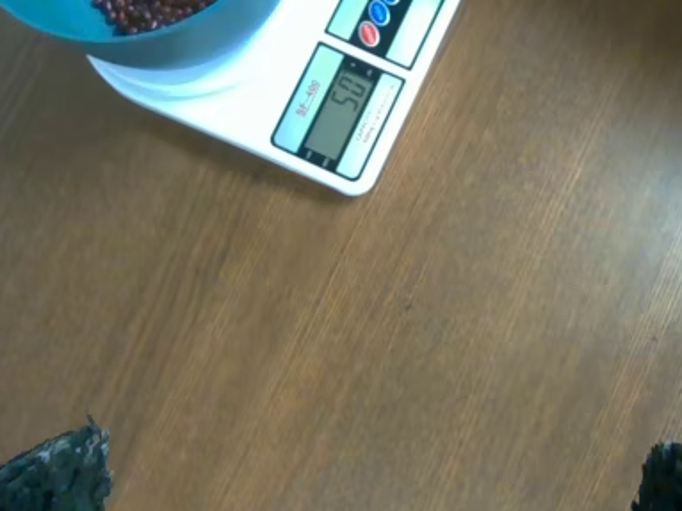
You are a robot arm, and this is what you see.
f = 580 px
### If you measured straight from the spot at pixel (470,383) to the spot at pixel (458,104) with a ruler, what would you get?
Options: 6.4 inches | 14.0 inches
6.4 inches

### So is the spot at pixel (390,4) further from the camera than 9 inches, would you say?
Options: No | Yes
Yes

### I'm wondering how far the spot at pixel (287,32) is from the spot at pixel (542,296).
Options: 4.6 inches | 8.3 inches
8.3 inches

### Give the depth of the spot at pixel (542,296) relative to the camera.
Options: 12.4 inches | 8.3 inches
12.4 inches

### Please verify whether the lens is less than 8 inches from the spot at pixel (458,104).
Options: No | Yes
No

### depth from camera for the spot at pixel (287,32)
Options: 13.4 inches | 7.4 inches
13.4 inches

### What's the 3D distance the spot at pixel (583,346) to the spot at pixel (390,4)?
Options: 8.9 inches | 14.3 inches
8.9 inches

